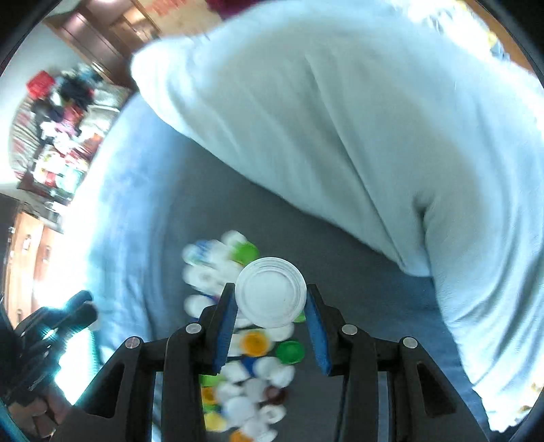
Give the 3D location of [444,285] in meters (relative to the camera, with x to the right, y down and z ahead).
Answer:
(0.168, 0.050, 0.146)

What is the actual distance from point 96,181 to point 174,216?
57.1cm

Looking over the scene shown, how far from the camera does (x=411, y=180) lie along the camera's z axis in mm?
153

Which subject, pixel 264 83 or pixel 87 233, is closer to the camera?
pixel 264 83

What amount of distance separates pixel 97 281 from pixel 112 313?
0.121 m

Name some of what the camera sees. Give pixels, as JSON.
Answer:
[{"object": "larger round white ridged lid", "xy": [270, 291]}]

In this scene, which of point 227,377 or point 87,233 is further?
point 87,233

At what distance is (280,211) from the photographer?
0.308 m

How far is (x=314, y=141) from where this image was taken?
25.7 centimetres

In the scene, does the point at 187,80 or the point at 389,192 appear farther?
the point at 187,80

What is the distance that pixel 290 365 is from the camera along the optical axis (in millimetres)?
222

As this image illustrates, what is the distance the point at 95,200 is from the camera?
54.3 centimetres

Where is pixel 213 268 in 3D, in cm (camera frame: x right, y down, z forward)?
(-7.7, 4.8, 28.1)

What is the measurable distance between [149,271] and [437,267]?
17.01 inches

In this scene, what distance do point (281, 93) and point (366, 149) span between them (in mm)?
208

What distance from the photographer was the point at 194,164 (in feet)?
1.342

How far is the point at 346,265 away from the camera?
0.817 feet

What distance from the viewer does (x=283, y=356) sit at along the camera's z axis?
0.225 meters
